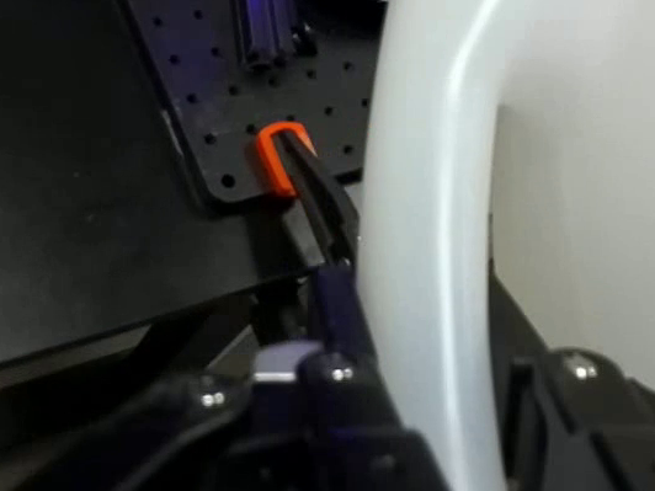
Q1. Straight-line distance, pixel 429,193 to pixel 206,275 in cm?
A1. 33.2

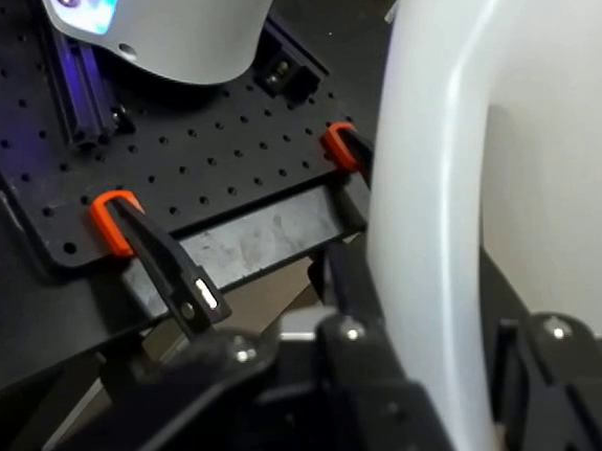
Q2. Straight-line distance, pixel 302,29 to pixel 225,388 in cm?
A2. 58.2

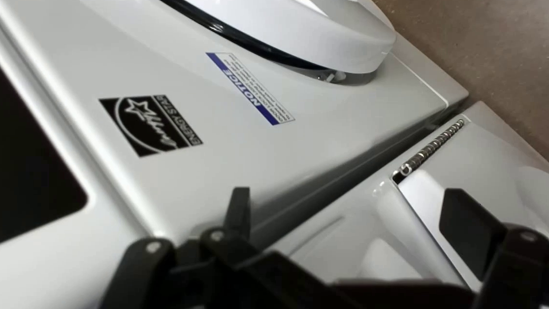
Q3. Straight-line distance, pixel 443,1 to pixel 45,48 in cm?
A3. 86.0

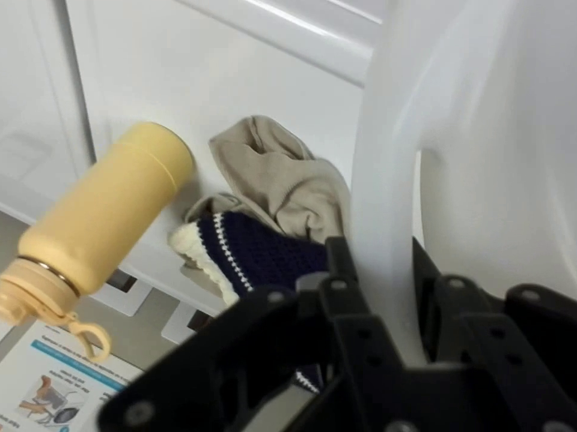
Q4. Straight-line distance, pixel 121,279 to pixel 278,252 in cm?
A4. 66.3

